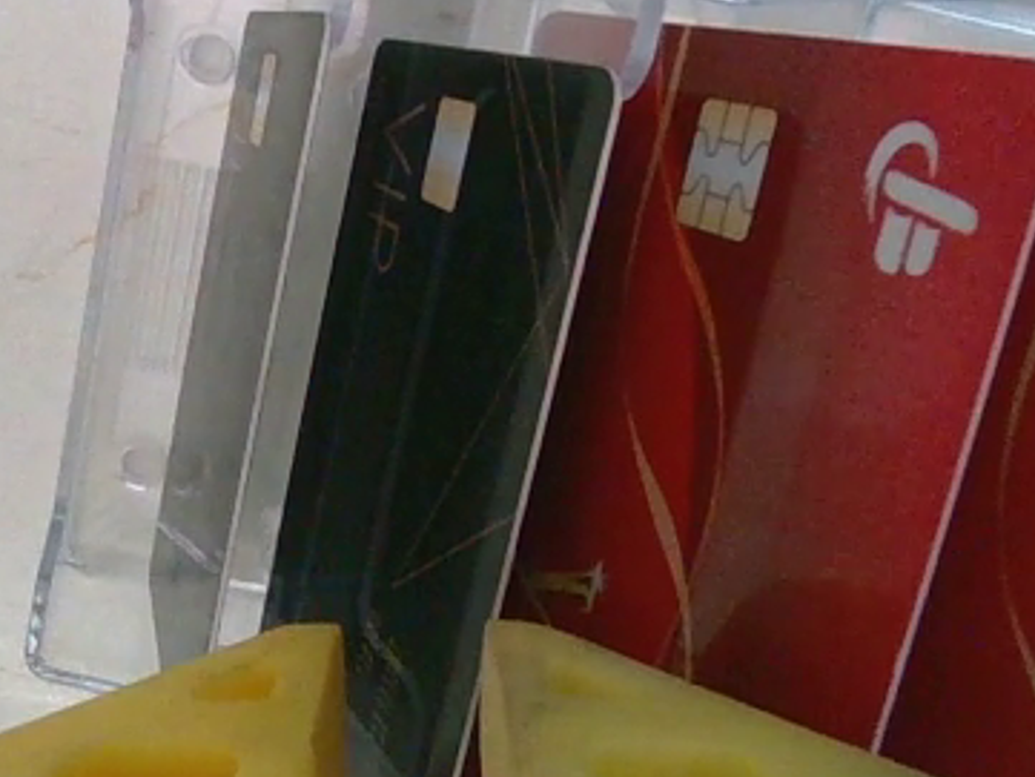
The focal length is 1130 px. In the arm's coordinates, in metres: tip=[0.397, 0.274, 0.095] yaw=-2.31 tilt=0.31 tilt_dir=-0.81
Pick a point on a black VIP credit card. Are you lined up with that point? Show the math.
Black VIP credit card: pixel (480, 147)
Going straight down, the gripper lands at: (410, 643)
Error right in the image ~ 0.006 m
Error up in the image ~ 0.044 m
Image right, in the arm's axes = (cos(yaw), sin(yaw)) = (cos(-2.31), sin(-2.31)) = (-0.674, -0.739)
Image up, in the arm's axes = (-sin(yaw), cos(yaw)) = (0.739, -0.674)
Move = error right * image right + error up * image up = 0.006 * (-0.674, -0.739) + 0.044 * (0.739, -0.674) = (0.028, -0.034) m
New position = tip + move = (0.397, 0.274) + (0.028, -0.034) = (0.425, 0.240) m
Length of the move = sqrt(0.028**2 + (-0.034)**2) = 0.044 m
Lined up (within 0.02 m)? 0.044 >= 0.02, so no
